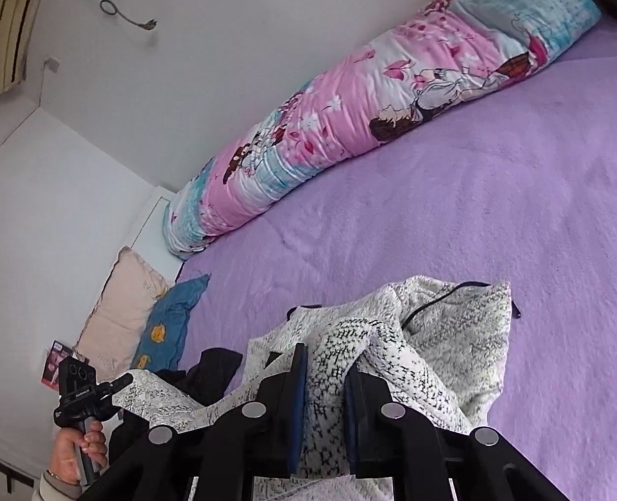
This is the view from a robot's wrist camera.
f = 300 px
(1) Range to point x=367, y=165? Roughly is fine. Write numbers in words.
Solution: seventy-eight centimetres
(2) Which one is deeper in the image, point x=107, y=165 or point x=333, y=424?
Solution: point x=107, y=165
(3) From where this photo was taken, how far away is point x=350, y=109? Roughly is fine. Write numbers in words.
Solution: seventy-two centimetres
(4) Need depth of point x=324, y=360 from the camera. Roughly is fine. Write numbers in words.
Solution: eleven centimetres
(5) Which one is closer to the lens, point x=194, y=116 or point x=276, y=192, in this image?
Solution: point x=276, y=192
